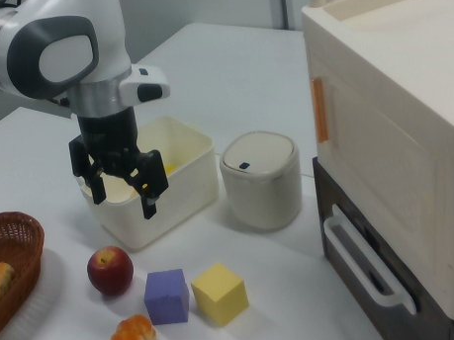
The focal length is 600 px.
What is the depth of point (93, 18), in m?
0.682
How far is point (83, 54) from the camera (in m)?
0.665
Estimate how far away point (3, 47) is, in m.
0.630
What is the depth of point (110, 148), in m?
0.770
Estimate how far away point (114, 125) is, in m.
0.757
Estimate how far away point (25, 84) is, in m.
0.641
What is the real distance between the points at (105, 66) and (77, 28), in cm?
7.3
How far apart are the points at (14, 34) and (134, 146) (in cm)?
23.2
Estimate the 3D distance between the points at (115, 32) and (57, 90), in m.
0.102
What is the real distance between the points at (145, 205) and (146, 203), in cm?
0.3
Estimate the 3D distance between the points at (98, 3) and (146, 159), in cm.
20.8
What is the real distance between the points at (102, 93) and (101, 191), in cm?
20.2
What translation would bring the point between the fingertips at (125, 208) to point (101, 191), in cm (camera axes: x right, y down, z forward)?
-3.6, -2.2, 1.8
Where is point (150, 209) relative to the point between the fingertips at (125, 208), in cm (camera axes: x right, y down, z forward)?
3.8, -0.4, -4.2
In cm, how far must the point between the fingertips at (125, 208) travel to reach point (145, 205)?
5.7
